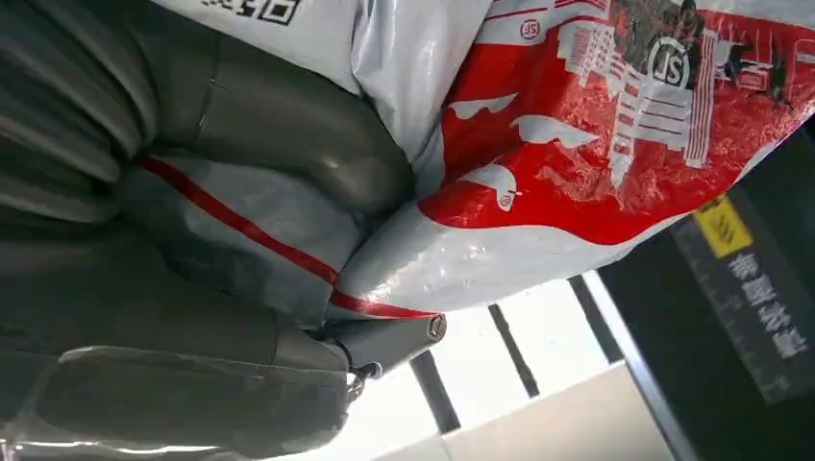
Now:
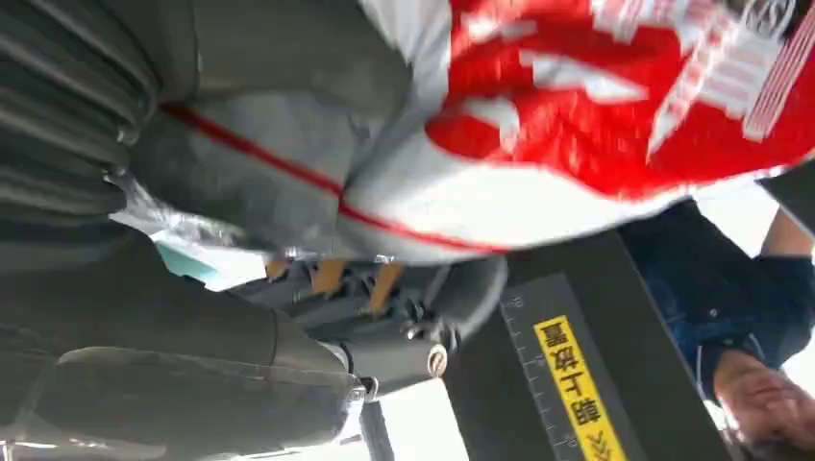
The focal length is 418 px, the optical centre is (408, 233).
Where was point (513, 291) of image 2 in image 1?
hidden
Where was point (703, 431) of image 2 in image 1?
out of view
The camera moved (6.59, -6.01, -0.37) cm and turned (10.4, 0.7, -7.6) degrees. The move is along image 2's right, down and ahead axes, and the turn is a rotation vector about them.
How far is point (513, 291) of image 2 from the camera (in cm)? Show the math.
Same point in image 1: hidden, so can't triangulate
Depth ≈ 28.1 cm
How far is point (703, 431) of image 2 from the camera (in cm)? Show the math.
Same point in image 1: out of view, so can't triangulate
Depth ≈ 24.0 cm
